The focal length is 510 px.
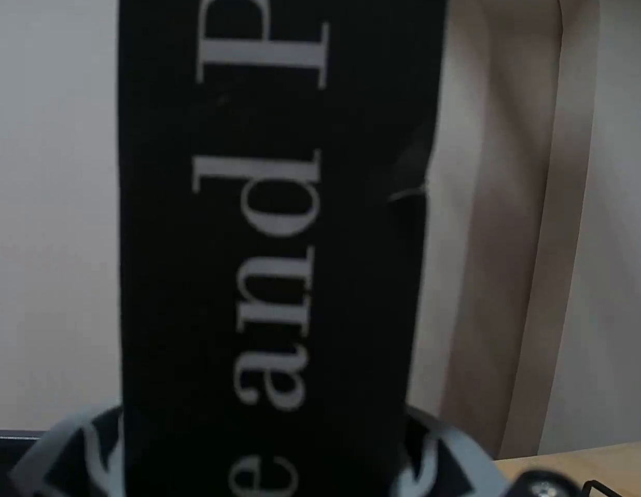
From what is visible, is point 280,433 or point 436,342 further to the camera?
point 436,342

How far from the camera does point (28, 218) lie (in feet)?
4.193

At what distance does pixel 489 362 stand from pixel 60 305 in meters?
1.534

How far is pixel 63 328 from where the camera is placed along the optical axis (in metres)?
1.347

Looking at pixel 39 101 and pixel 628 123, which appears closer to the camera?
pixel 39 101

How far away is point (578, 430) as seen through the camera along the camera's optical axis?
1.918 metres

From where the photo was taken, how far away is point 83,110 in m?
1.301

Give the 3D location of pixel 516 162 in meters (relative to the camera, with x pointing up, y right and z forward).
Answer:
(0.316, 0.732, 1.899)

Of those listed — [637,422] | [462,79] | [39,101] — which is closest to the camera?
[39,101]

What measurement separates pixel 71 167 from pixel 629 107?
1928 mm

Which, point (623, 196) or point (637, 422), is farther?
point (637, 422)

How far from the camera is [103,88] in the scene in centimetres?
131.3

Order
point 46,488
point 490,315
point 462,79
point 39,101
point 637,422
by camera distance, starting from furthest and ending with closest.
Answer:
1. point 637,422
2. point 490,315
3. point 462,79
4. point 39,101
5. point 46,488

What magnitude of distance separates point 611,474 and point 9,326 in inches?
55.52

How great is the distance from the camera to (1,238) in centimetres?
125.6

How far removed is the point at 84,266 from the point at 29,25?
681 mm

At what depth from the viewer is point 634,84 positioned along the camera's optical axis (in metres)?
1.840

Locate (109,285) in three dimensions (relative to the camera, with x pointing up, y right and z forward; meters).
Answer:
(-0.108, -0.597, 1.382)

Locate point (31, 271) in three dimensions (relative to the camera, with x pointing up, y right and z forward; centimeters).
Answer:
(-6.4, -79.3, 129.8)

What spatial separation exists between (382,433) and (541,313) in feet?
6.631

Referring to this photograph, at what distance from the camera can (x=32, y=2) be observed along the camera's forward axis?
1214 millimetres

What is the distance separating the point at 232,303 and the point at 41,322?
1.494 m

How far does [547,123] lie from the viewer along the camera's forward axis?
1.936 meters
